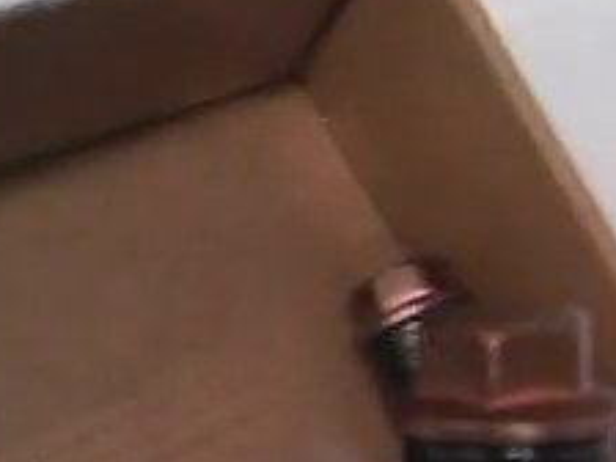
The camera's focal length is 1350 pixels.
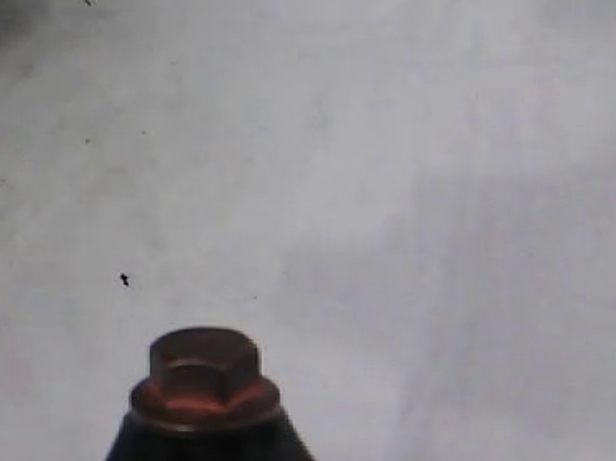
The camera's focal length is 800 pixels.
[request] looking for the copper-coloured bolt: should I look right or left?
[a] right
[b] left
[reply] [b]
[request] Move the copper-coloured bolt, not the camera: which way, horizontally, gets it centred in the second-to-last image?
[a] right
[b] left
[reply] [b]
